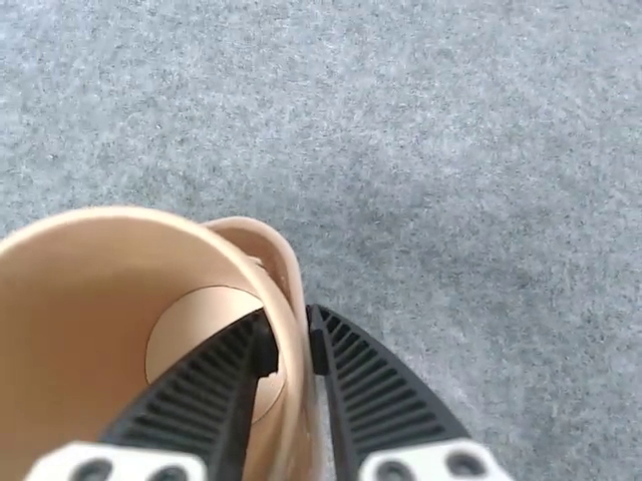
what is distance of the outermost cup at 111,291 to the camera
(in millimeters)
Approximately 150 millimetres.
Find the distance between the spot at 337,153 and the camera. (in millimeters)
Approximately 270 millimetres.
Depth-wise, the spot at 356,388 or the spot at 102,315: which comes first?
The spot at 356,388.
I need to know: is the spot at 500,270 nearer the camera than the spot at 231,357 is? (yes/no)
No.
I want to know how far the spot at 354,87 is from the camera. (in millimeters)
Approximately 277 millimetres.
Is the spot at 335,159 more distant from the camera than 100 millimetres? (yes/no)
Yes.
